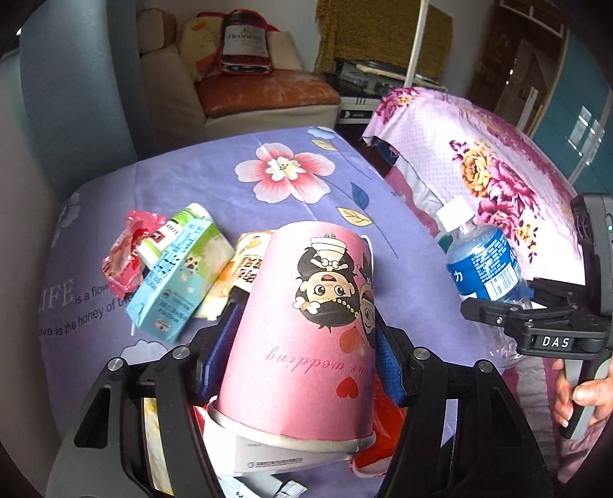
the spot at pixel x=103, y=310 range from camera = 20.6cm
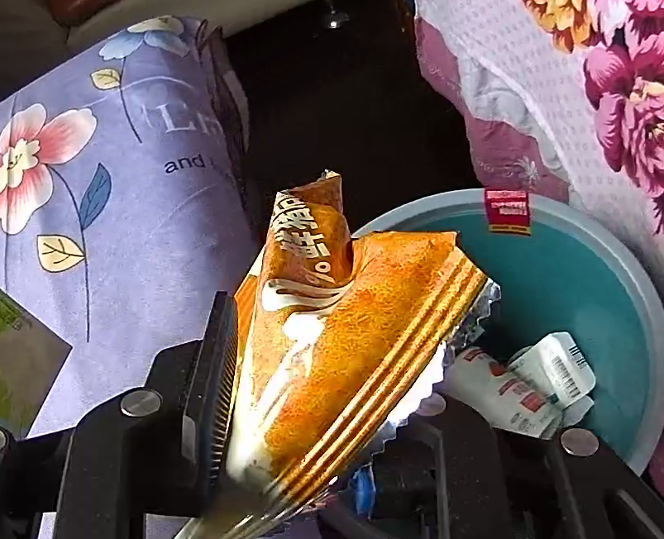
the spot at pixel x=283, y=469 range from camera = 8.2cm
